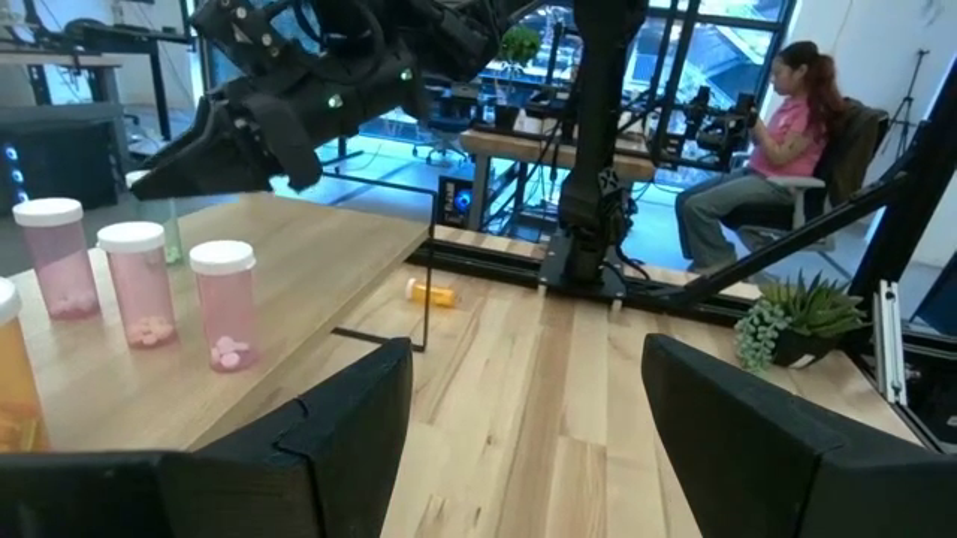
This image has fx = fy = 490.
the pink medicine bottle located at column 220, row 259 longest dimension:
6.5 centimeters
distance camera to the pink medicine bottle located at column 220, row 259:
22.3 centimeters
